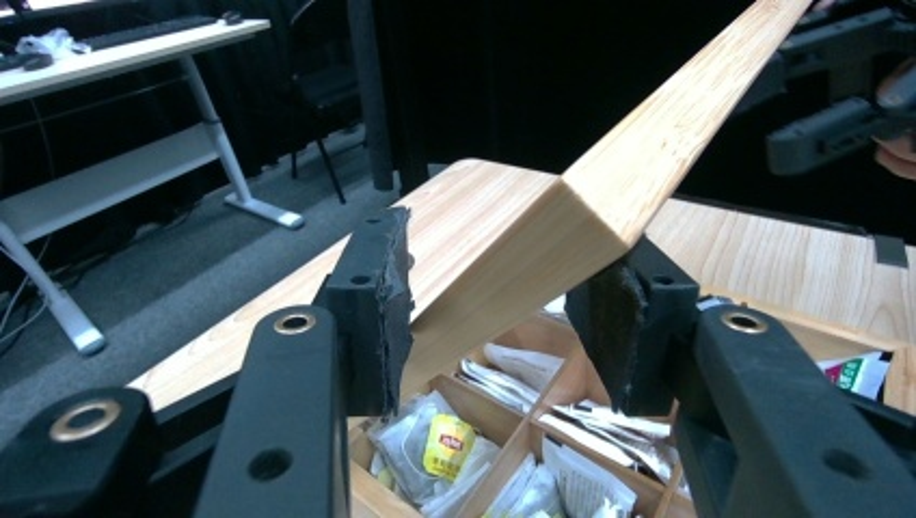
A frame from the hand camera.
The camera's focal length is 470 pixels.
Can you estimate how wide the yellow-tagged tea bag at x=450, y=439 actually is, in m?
approximately 0.023 m

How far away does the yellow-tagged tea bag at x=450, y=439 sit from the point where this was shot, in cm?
approximately 25.5 cm

